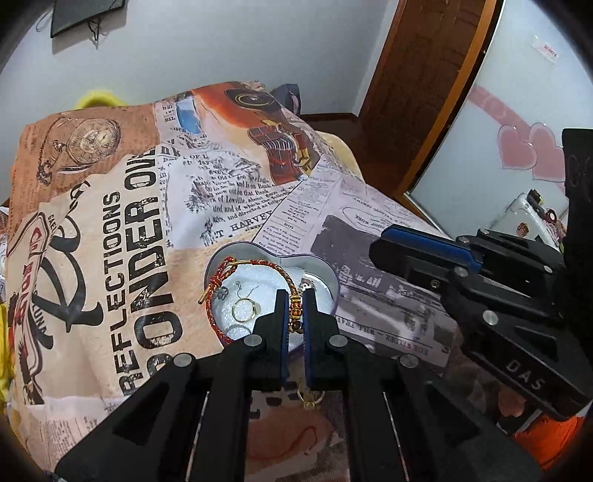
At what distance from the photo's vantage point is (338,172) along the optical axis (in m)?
0.337

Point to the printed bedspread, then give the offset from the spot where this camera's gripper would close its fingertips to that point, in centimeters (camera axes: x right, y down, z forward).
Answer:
[111, 230], offset (-19.3, -4.4, 4.8)

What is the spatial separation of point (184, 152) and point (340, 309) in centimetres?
29.6

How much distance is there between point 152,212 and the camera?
0.665ft

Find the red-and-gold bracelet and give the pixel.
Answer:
(281, 272)

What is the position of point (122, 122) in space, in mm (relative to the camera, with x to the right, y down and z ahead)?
(-388, -259, 343)

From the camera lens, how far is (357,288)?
0.200 meters

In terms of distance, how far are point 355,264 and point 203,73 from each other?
4.461 ft

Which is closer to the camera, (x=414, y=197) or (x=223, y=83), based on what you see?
(x=223, y=83)

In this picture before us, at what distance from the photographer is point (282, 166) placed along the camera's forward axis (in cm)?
33.5

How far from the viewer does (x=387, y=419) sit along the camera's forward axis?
0.042 metres

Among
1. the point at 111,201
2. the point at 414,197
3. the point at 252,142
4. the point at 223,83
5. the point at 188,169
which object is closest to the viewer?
the point at 111,201

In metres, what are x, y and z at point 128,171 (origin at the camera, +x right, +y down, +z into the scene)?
(-0.210, -0.084, 0.217)

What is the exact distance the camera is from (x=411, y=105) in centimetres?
143.5

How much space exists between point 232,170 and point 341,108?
200.3cm

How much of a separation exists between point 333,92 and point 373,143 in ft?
1.901

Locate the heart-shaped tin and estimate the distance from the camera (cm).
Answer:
(326, 276), 17.3 cm

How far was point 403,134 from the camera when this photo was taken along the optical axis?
5.295 ft

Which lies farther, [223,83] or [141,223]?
[223,83]

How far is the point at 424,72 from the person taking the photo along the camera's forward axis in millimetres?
1187
